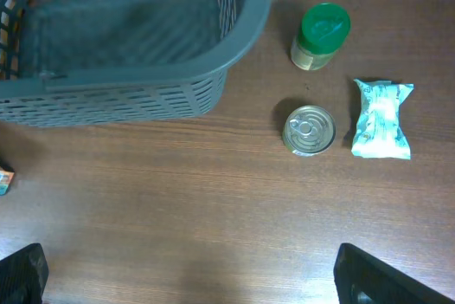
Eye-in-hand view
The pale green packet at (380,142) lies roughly 43.0 cm from the fingertips.
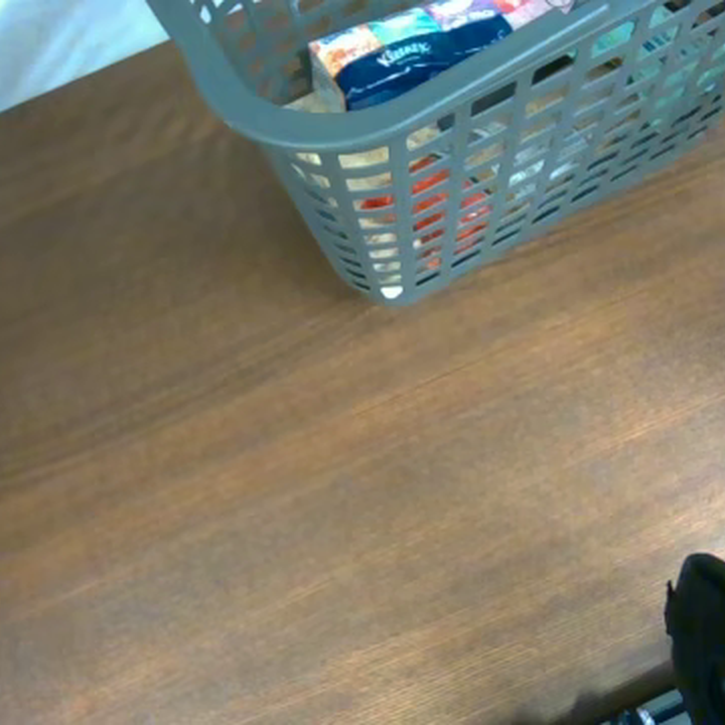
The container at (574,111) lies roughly 35.7 cm from the fingertips.
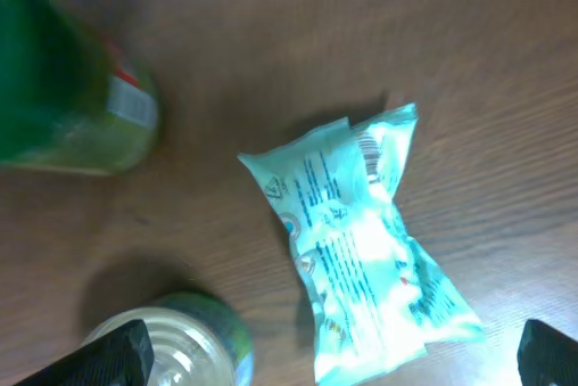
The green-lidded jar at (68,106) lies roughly 12.4 cm from the fingertips.
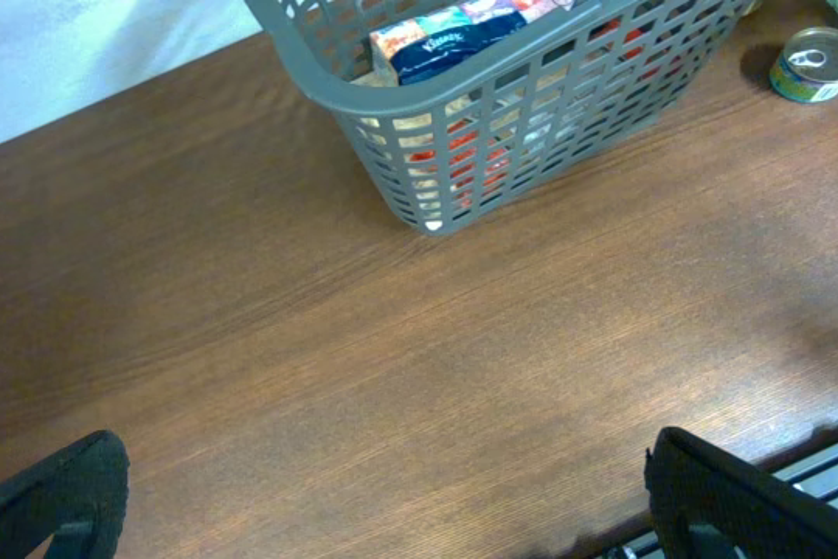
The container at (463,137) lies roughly 31.1 cm from the fingertips.
